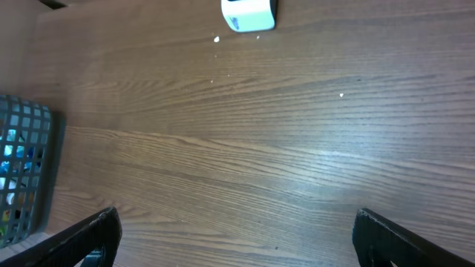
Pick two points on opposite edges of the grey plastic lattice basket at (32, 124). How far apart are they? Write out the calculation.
Real span ~ 33.0 cm
Edge pixels: (32, 101), (32, 232)
Apparent span = 232 - 101 = 131 px
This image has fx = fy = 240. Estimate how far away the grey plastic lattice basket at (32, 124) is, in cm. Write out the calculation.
Distance from the camera = focal length * real span / apparent span = 240 * 33.0 / 131 = 60.5 cm
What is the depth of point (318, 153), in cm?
37.6
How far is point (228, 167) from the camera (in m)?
0.44
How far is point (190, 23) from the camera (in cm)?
53.1
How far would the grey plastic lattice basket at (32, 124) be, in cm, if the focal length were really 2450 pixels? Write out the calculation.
Distance from the camera = focal length * real span / apparent span = 2450 * 33.0 / 131 = 617.2 cm
